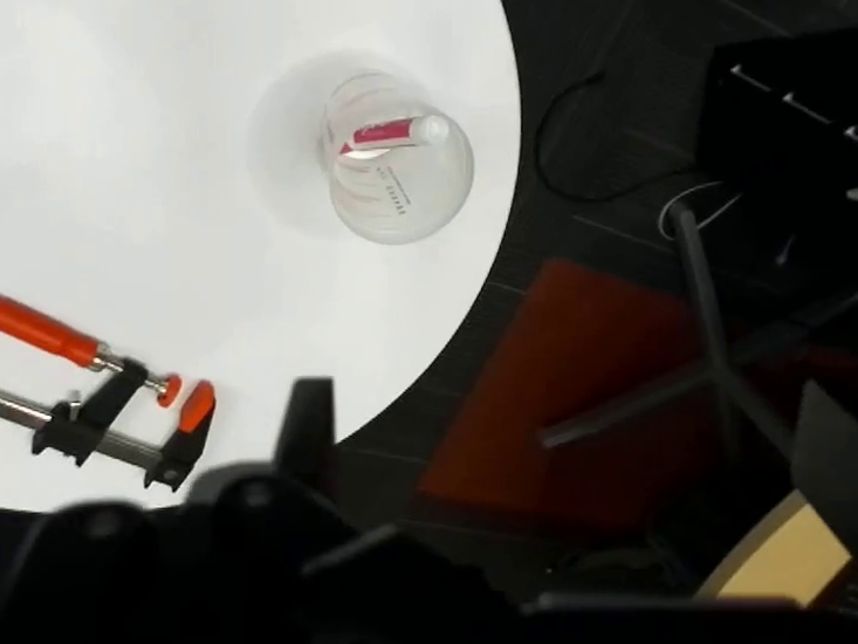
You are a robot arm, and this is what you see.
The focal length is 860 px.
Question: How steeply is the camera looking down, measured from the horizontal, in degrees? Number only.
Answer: 53

